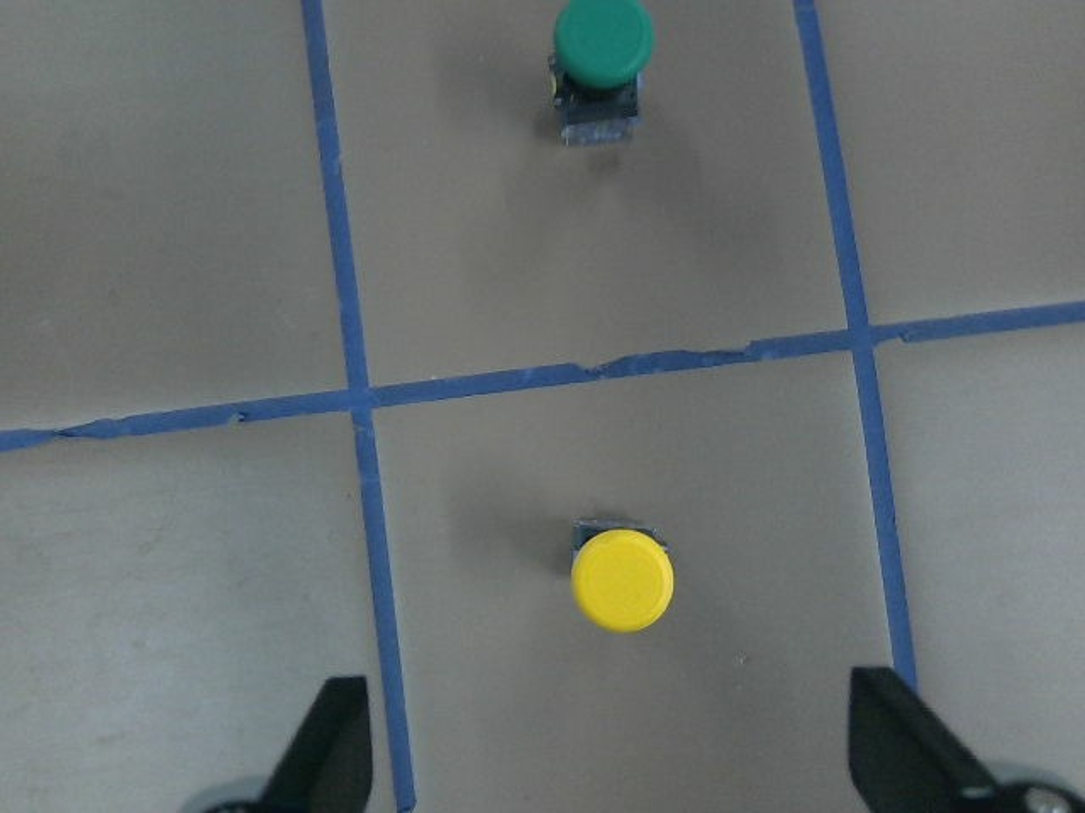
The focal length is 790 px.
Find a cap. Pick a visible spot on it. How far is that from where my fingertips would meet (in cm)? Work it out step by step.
Where the fingertips would meet: at (604, 690), depth: about 16.0 cm
Cap: at (623, 575), depth: about 29.7 cm
Ahead = object depth - fingertip depth = 29.7 - 16.0 = 13.7 cm
Right of the fingertips: about 1.7 cm
Down from the fingertips: about 0.6 cm
Total distance = sqrt(ahead^2 + right^2 + down^2) = sqrt(13.7^2 + 1.7^2 + 0.6^2) = 13.8 cm
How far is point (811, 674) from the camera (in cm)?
36.8
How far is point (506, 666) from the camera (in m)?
0.372
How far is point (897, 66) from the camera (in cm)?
37.3
